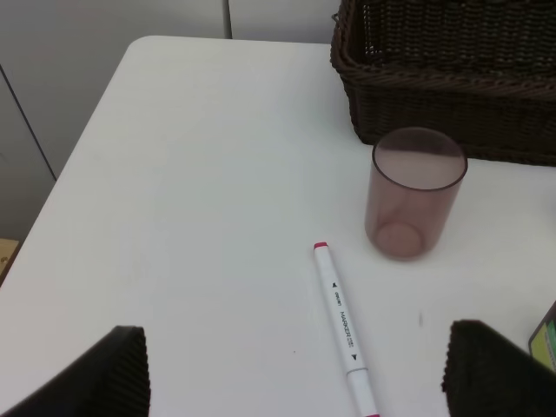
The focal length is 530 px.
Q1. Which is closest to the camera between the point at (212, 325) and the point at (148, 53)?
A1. point at (212, 325)

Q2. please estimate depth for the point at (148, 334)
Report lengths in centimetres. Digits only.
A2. 37.1

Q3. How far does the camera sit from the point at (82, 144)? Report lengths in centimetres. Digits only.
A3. 50.2

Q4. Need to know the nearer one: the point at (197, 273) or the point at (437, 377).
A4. point at (437, 377)

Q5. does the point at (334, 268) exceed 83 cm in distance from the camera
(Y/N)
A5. N.

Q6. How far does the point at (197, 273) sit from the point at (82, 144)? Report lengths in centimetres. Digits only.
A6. 19.1

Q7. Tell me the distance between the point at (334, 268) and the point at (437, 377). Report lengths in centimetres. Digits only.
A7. 10.0

